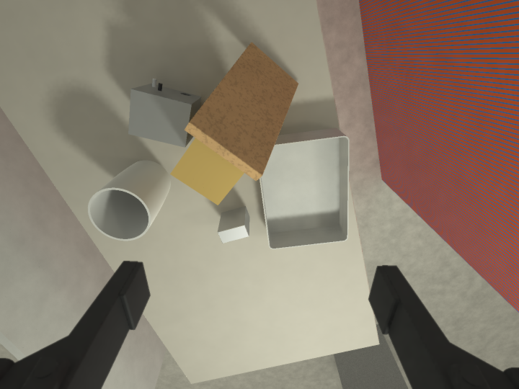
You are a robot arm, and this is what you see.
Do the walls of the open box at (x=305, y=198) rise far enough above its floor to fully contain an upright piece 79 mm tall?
Nope.
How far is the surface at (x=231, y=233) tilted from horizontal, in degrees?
1
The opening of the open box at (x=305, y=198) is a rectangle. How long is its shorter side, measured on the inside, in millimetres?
146
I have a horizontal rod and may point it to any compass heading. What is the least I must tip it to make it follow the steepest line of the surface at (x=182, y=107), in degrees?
0
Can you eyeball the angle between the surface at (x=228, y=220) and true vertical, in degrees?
0
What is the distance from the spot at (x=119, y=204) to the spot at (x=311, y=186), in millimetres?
346
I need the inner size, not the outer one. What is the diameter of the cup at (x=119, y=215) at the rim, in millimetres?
83
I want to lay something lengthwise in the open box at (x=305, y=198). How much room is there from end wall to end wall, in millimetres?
199
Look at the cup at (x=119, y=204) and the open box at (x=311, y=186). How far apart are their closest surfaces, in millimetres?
165
